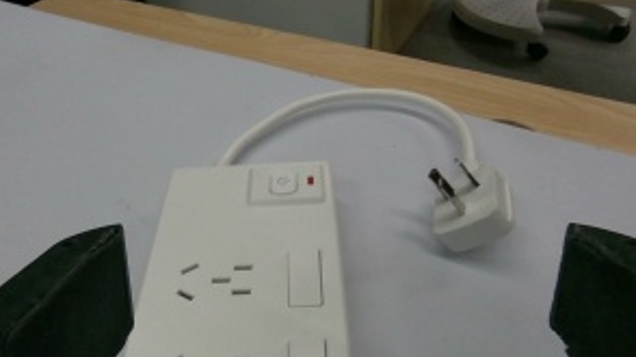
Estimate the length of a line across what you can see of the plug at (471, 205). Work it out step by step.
True size ≈ 3.8 cm
Opposite edges: (469, 168), (475, 248)
Apparent size = √((475 − 469)² + (248 − 168)²) = 80 px
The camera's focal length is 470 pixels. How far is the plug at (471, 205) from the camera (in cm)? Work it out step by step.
Distance = focal length × true size ÷ apparent size = 470 × 3.8 ÷ 80 = 22.3 cm
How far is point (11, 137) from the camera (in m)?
0.325
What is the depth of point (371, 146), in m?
0.296
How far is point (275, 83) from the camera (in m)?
0.355
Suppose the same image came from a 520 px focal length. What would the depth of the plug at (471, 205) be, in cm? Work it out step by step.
Distance = focal length × true size ÷ apparent size = 520 × 3.8 ÷ 80 = 24.7 cm
